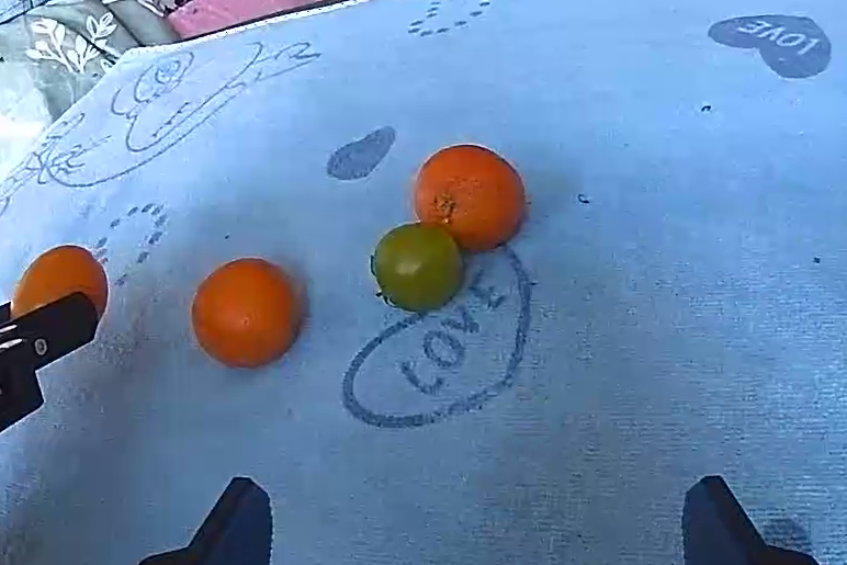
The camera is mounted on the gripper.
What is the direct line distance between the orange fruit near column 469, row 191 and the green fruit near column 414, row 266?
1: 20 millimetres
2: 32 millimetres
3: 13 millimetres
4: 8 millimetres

2

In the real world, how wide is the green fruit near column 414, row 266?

29 millimetres.

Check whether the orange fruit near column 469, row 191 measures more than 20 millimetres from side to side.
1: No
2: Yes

2

